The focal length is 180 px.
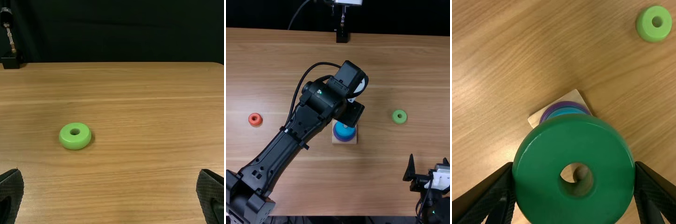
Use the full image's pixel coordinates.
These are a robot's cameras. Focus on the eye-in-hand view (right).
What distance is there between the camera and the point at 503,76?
0.275 m

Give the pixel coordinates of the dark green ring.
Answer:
(539,173)

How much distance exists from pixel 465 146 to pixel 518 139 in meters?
0.077

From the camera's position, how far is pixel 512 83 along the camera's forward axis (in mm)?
276

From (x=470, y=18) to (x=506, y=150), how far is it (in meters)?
0.198

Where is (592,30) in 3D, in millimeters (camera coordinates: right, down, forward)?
(44, -125, 279)

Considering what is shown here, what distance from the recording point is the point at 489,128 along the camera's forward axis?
0.279m

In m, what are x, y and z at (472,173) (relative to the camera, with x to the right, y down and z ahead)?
(-0.138, 0.093, 0.282)

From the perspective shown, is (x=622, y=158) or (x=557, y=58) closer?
(x=622, y=158)

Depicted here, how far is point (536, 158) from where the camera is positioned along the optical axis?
0.255ft

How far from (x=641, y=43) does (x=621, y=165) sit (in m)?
0.267

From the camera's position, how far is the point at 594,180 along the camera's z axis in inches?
3.16

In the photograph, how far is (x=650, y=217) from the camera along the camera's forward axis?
0.062 m

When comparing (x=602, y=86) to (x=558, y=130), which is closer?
(x=558, y=130)

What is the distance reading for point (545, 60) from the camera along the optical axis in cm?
27.7

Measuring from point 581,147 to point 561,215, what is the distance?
31 millimetres

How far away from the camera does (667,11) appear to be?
0.868ft
